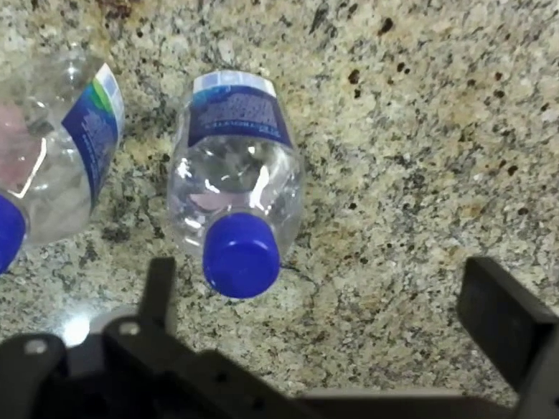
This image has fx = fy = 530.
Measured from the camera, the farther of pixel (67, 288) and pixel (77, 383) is pixel (67, 288).
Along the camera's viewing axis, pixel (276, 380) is 19.2 inches out.
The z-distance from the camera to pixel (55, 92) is 9.6 inches.
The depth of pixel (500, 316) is 5.7 inches.
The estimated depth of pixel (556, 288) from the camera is 18.4 inches.
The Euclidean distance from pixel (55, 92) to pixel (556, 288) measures 16.7 inches.
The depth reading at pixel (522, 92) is 14.9 inches.
